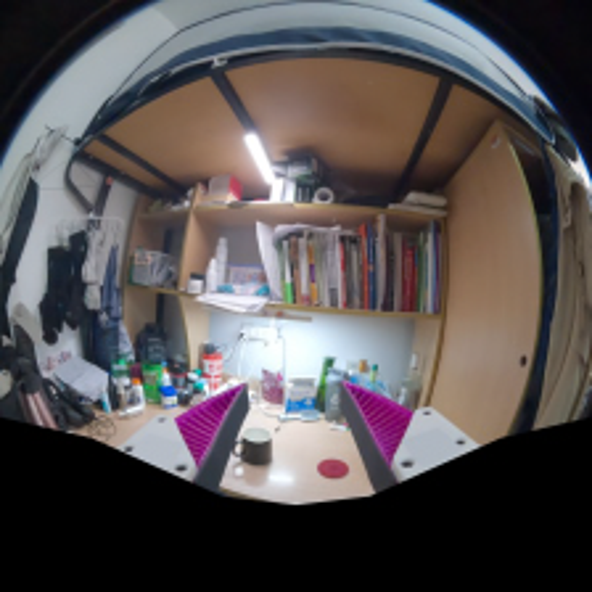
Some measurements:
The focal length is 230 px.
The z-distance from the camera to the pale wooden desk at [305, 477] is 0.499 m.
Given the red disc at [334, 469] and the tan shelf at [318, 212], the farther one from the lens is the tan shelf.
The pale wooden desk at [305, 477] and the tan shelf at [318, 212] sit about 0.898 m from each other.
The spot at [281, 376] appears at a camera distance of 0.981 m.
Depth comparison of the spot at [284, 159] and the spot at [281, 117]: the farther is the spot at [284, 159].
The estimated depth of the spot at [136, 244] from the camera is 0.937 m.
The direct distance between the spot at [136, 418] and the red disc at [334, 469] works out to 0.709 m.
